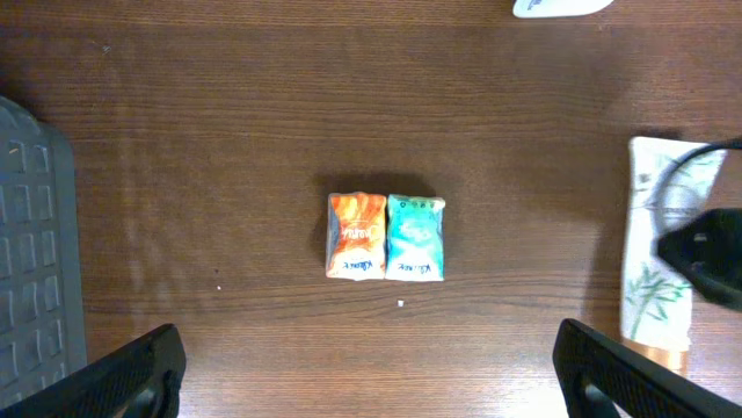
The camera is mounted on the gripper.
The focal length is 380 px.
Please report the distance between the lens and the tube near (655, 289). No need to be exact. 36 centimetres.
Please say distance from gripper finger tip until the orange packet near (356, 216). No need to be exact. 23 centimetres.
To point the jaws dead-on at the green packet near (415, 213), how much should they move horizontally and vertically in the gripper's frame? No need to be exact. Move the gripper 4 centimetres right and 7 centimetres down.
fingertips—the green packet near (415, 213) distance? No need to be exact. 24 centimetres.
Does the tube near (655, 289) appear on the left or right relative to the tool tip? Right.
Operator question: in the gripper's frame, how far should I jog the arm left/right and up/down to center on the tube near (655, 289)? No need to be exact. To center the tube near (655, 289) on the tool axis, the gripper moves 28 centimetres right and 16 centimetres down.
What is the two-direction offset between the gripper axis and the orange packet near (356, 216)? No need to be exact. 1 centimetre left / 8 centimetres down.
